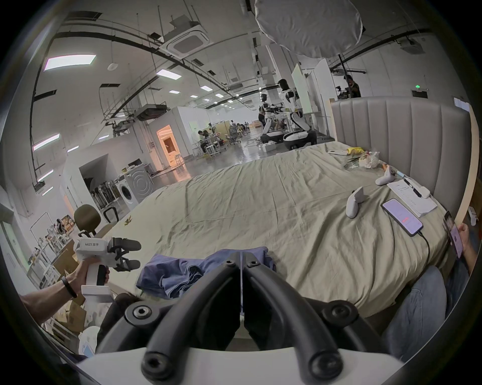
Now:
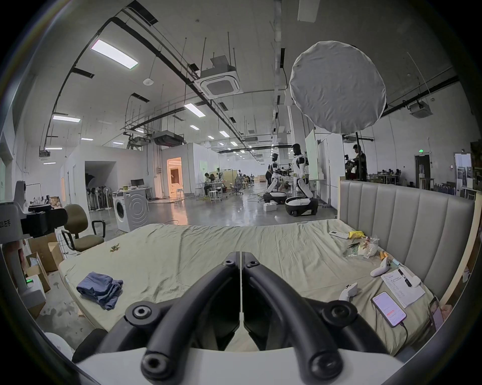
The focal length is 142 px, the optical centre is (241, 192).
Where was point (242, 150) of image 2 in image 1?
[229, 100]
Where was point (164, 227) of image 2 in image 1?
[169, 187]
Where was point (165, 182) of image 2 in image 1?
[162, 153]
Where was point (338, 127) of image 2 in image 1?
[318, 52]
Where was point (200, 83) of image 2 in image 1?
[166, 47]
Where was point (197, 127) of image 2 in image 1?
[177, 91]
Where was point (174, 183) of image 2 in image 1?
[171, 152]
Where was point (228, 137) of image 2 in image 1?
[212, 90]
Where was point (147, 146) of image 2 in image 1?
[133, 126]
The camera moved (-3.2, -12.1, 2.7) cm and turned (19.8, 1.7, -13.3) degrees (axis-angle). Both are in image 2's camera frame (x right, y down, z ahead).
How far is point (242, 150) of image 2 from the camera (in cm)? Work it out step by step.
In image 1: (229, 100)
Lens distortion: too large to triangulate
Depth ~ 799.7 cm
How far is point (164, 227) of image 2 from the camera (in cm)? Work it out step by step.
In image 1: (169, 187)
Lens distortion: too large to triangulate
Depth ~ 128.1 cm
